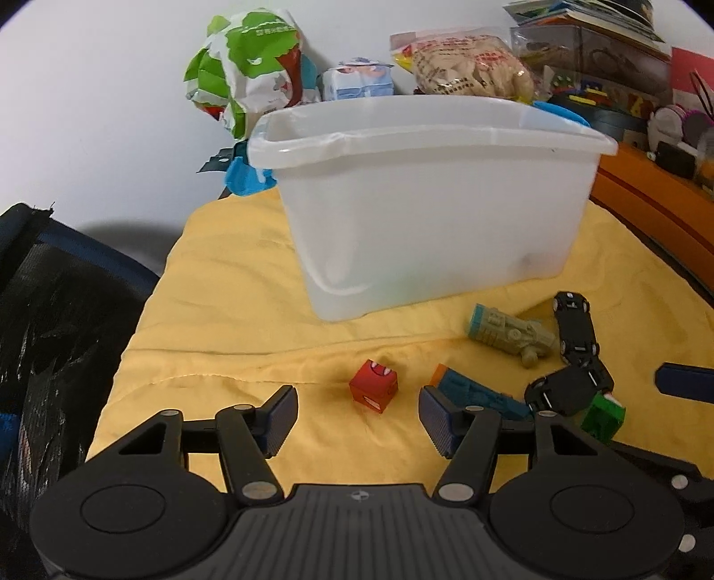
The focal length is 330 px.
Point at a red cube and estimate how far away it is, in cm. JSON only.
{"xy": [373, 386], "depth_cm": 18.9}
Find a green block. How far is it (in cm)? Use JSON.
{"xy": [602, 415], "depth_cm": 13.4}
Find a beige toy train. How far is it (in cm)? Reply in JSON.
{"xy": [512, 335], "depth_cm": 20.8}
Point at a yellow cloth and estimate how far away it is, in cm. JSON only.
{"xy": [232, 285], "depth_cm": 30.1}
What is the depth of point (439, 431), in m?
0.111
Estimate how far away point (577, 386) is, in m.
0.170
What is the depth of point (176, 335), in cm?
25.5
